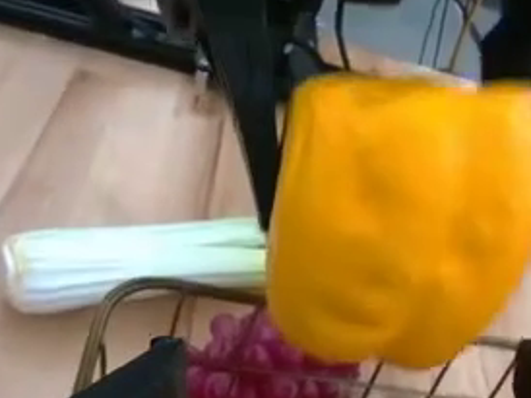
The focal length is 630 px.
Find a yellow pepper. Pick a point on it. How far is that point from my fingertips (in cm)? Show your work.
Where the fingertips would meet: at (362, 362), depth ~ 10.9 cm
Yellow pepper: at (415, 169), depth ~ 13.9 cm
Forward = object depth - fingertip depth = 13.9 - 10.9 = 3.0 cm
Right of the fingertips ~ 1.5 cm
Down from the fingertips ~ -3.7 cm
Distance = sqrt(forward**2 + right**2 + down**2) = sqrt(3.0**2 + 1.5**2 + (-3.7)**2) = 5.0 cm
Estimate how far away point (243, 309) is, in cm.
40.7
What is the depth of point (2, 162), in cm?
44.1
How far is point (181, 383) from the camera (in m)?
0.099
